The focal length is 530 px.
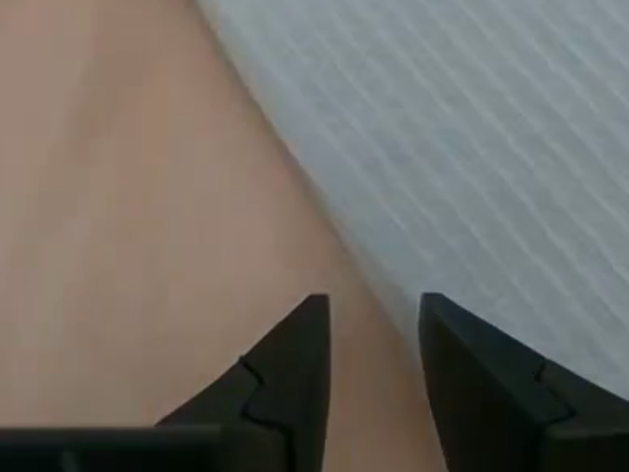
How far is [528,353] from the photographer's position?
77 mm

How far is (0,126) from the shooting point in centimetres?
13.7

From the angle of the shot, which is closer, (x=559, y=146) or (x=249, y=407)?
(x=249, y=407)

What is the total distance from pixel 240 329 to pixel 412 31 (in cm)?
8.7

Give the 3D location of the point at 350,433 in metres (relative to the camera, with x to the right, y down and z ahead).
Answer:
(0.008, 0.044, 0.119)

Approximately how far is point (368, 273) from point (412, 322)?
15 mm

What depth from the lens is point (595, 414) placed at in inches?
2.34

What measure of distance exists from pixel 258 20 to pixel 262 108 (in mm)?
25

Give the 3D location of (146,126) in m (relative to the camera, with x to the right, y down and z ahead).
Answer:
(-0.043, -0.028, 0.136)

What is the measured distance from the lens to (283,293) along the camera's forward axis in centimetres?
12.6

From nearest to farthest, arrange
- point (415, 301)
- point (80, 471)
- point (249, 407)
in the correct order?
1. point (80, 471)
2. point (249, 407)
3. point (415, 301)

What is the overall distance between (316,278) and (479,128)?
55 mm

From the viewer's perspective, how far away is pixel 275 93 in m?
0.136

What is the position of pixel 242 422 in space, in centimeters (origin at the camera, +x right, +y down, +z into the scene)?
(-0.8, 2.0, 5.9)

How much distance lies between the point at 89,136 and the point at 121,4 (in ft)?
0.127

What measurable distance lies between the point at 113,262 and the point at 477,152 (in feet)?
0.305

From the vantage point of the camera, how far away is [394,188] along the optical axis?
13.0cm

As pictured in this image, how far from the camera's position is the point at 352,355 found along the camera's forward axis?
122 mm

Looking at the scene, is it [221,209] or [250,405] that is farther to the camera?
[221,209]

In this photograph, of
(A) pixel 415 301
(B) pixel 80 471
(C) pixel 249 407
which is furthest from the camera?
(A) pixel 415 301

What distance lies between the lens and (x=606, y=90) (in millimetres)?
132

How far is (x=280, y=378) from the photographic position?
2.75 inches
